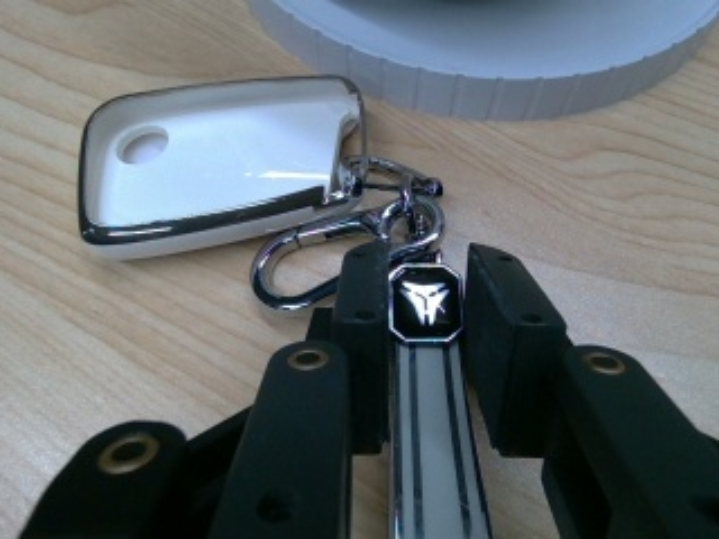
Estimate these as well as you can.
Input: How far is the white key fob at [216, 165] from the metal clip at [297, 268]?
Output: 3.1 cm.
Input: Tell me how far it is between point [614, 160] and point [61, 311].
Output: 14.3 cm.
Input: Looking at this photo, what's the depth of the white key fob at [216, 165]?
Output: 11.9 cm.
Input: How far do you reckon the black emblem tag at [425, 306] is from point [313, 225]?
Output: 3.8 cm.
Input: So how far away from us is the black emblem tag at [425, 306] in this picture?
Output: 9.5 cm.
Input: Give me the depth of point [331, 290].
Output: 11.0 cm.
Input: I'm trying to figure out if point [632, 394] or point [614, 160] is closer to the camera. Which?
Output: Point [632, 394].
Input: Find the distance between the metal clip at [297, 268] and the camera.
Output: 11.9 cm.
